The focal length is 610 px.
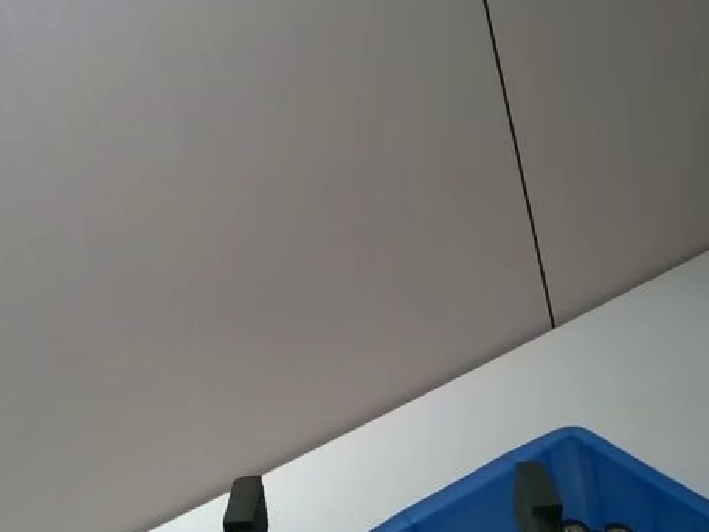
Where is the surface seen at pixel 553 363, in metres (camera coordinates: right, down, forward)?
(0.195, 0.096, 0.599)

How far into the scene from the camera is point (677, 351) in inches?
21.89

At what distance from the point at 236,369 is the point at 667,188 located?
0.527m

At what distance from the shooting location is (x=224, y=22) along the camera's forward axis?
1.628 feet

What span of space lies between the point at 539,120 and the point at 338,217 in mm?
237

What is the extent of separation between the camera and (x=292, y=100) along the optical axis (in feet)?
1.726

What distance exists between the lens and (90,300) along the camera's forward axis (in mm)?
482

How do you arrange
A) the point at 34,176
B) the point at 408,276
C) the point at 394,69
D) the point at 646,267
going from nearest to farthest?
1. the point at 34,176
2. the point at 394,69
3. the point at 408,276
4. the point at 646,267

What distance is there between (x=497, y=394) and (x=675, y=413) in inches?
6.10

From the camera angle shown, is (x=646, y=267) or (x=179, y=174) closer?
(x=179, y=174)

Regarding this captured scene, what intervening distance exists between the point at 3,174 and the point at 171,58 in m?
0.153

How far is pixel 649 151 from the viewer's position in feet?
2.246

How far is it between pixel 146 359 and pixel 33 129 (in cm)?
19.7

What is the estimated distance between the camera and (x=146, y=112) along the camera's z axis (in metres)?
0.482

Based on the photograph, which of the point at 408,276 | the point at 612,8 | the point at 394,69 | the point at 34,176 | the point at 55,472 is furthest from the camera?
the point at 612,8

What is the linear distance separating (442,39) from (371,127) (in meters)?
0.109

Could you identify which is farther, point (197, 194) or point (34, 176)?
point (197, 194)

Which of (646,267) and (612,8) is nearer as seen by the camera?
(612,8)

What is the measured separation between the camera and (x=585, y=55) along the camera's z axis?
2.076 feet

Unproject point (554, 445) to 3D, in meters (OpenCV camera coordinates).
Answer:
(0.123, 0.111, 0.371)

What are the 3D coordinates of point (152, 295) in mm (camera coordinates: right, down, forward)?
(-166, 24, 501)

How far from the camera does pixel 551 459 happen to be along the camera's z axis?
371 millimetres

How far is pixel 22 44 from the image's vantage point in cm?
44.4
